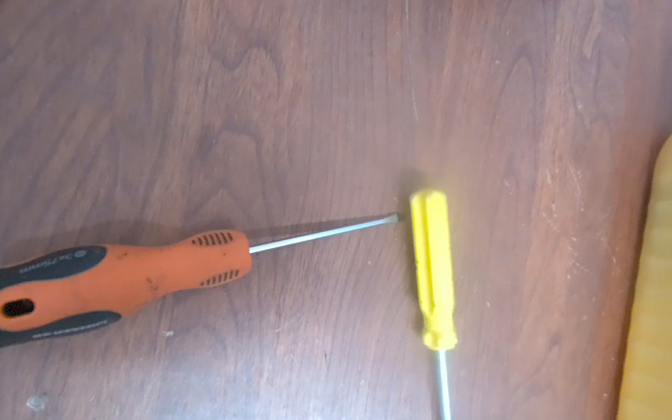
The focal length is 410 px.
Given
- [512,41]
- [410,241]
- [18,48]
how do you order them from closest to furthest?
1. [18,48]
2. [410,241]
3. [512,41]

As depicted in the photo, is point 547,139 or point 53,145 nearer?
point 53,145

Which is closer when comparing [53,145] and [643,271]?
[53,145]

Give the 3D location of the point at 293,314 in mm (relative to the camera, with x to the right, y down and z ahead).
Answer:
(-18, 42, 175)

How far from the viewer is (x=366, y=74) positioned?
187mm

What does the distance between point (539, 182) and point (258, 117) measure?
0.497 ft

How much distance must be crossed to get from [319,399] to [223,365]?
1.75 inches

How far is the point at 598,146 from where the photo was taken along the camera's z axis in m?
0.231

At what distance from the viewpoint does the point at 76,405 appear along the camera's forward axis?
5.90 inches

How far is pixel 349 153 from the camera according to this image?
7.23 inches

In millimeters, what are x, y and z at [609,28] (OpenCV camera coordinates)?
(162, -100, 235)

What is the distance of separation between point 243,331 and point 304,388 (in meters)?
0.036

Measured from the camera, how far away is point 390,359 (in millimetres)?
188

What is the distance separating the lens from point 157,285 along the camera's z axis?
0.141 metres

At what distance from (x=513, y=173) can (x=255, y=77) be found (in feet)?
0.449

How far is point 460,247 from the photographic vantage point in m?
0.201

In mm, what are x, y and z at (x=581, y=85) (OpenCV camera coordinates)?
(141, -66, 228)

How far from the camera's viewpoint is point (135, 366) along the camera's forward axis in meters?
0.156

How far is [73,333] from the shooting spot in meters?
0.137

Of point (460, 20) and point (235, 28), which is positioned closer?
point (235, 28)

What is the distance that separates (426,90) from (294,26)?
0.219 feet

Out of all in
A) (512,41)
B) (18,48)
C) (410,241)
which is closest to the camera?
(18,48)

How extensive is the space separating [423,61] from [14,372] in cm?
19.8
